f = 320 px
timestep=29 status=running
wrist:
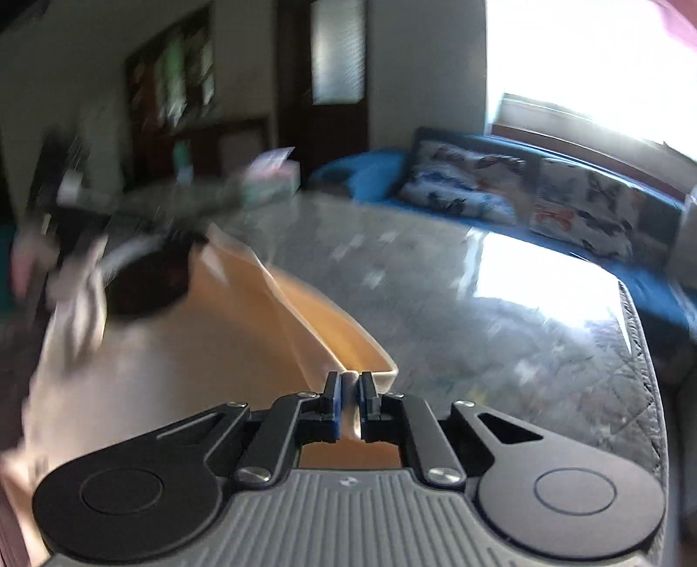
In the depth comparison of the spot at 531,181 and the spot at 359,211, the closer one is the spot at 359,211.
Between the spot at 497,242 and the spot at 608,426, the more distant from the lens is the spot at 497,242.
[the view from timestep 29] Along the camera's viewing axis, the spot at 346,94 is 232 cm out.
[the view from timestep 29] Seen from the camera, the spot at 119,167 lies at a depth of 325 cm.
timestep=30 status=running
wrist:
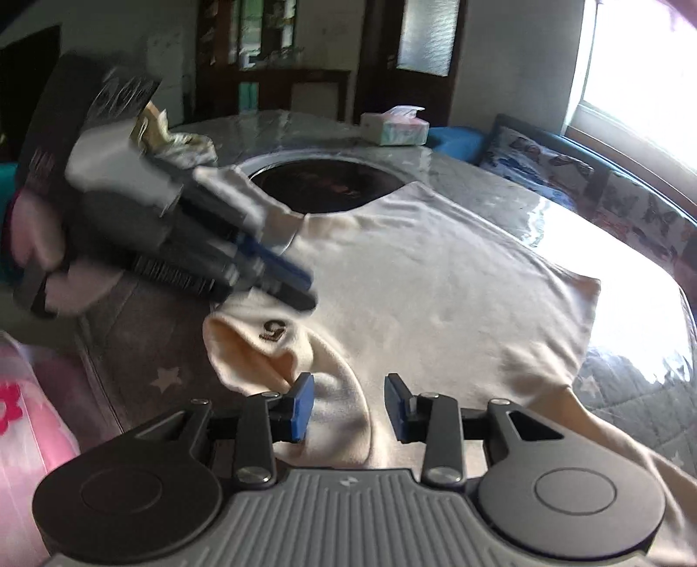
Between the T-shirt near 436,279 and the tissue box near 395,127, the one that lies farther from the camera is the tissue box.
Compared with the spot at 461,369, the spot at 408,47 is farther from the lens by 187 cm.
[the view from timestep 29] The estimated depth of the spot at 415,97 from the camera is 172 cm.
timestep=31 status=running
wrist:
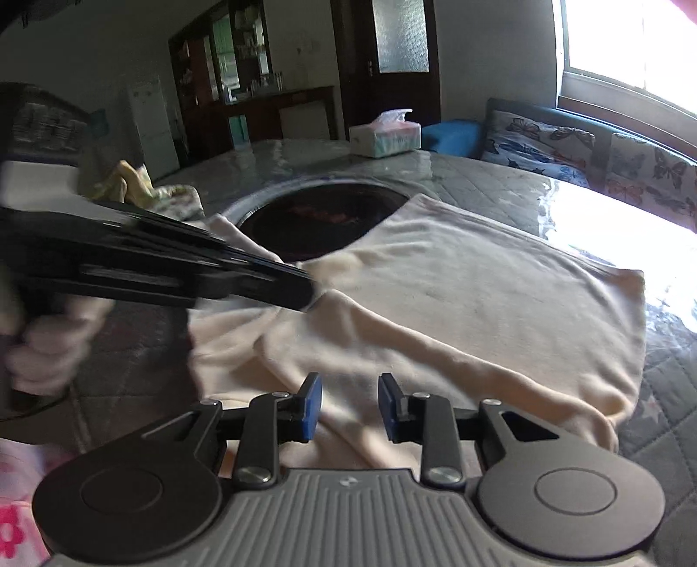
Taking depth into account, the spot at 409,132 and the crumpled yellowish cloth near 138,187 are 54 cm apart.
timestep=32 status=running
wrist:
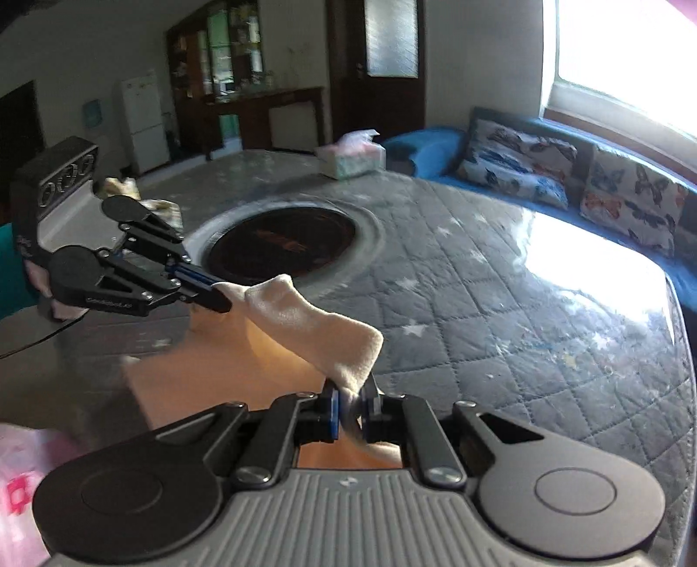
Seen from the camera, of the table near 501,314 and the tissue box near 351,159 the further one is the tissue box.
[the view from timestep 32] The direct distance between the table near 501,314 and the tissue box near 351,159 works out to 46 cm.
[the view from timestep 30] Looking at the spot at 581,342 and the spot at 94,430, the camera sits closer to the spot at 94,430.
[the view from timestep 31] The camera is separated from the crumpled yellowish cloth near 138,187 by 49 cm.
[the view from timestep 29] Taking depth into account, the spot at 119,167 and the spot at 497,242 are 466 cm apart.
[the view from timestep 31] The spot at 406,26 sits 190 cm from the camera.
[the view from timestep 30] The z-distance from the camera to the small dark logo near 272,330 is 19 cm.
